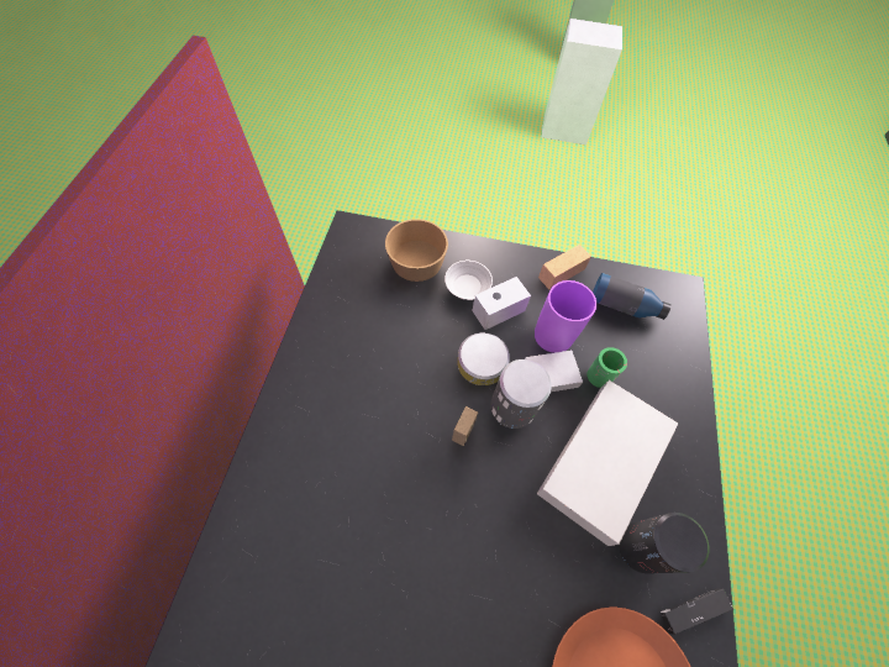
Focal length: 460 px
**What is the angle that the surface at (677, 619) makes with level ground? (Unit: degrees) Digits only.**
1

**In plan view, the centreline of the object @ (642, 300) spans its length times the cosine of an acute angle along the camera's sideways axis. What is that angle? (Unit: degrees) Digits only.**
23

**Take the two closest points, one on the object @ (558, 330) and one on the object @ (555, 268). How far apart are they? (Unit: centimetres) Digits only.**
5.9

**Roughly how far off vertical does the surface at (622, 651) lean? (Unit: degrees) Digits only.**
90

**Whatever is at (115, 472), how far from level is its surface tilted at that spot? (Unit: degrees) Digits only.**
90

